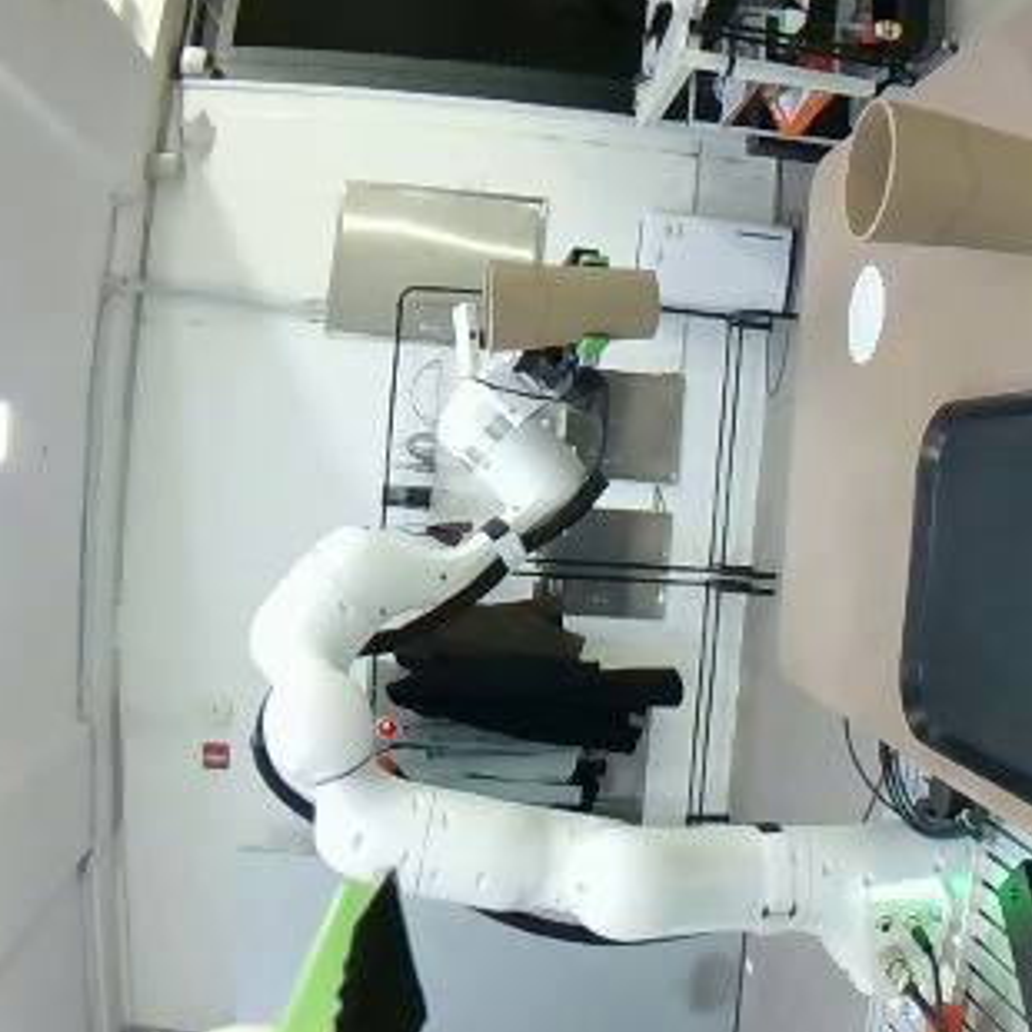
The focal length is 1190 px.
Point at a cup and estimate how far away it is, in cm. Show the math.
Position in the image: (540, 307)
Edges: (484, 306), (657, 306)
Size in the image = 657 - 484 = 173 px
Actual size ≈ 16.6 cm
Depth = focal length * actual size / size in the image = 1190 * 16.6 / 173 = 114.2 cm
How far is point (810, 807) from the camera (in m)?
3.93
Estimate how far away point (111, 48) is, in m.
3.74
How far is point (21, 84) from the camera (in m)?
3.05
